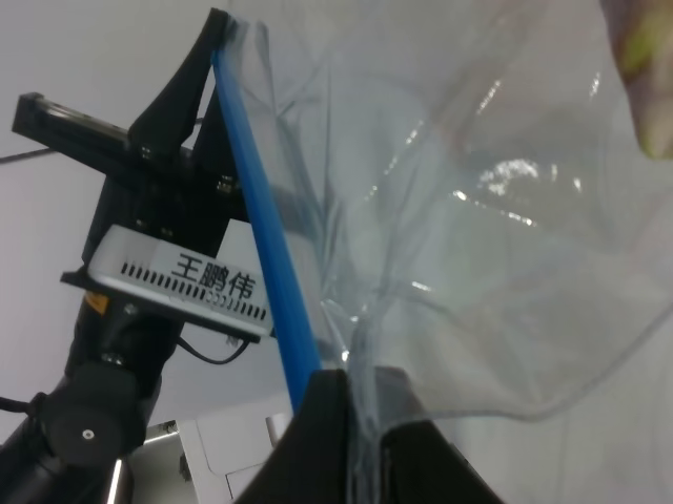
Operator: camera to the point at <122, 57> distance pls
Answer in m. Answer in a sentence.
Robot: The point at <122, 57> sits 0.599 m from the camera.
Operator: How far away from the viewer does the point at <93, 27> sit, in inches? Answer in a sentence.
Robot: Looking through the camera, the point at <93, 27> is about 22.8 in away.
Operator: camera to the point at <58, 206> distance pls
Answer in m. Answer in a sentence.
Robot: In this image, the depth of the point at <58, 206> is roughly 0.643 m.
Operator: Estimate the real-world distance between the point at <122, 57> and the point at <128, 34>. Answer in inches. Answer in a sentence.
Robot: Going straight from the point at <122, 57> to the point at <128, 34> covers 0.9 in.
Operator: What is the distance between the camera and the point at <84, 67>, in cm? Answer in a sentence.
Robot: The point at <84, 67> sits 59.4 cm from the camera.
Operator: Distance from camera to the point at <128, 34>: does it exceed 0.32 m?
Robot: yes
